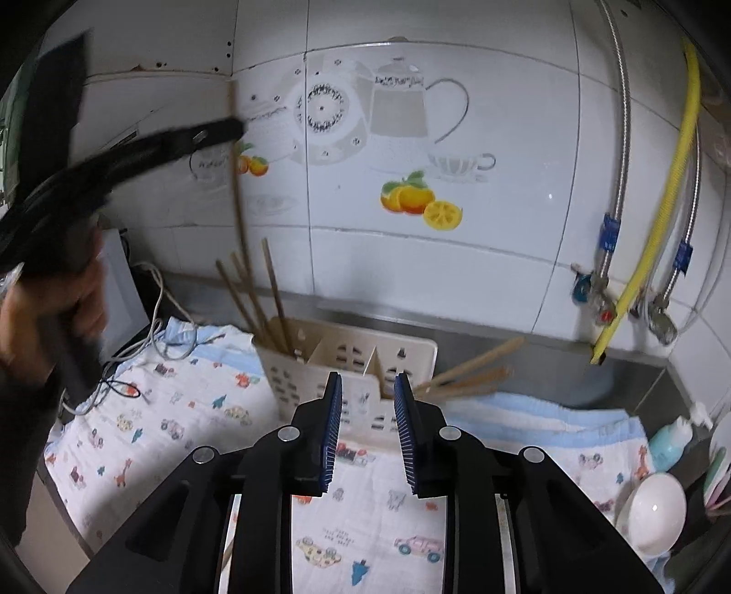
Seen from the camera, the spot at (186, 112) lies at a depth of 31 cm.
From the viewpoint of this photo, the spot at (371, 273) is 38 cm away.
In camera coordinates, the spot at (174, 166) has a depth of 37 cm.
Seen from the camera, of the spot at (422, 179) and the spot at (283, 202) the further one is the spot at (283, 202).
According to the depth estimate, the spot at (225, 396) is 39 cm from the camera.
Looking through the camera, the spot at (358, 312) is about 40 cm away.
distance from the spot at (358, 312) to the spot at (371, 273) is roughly 6 cm
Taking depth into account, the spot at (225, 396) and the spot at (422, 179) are 41 cm apart.
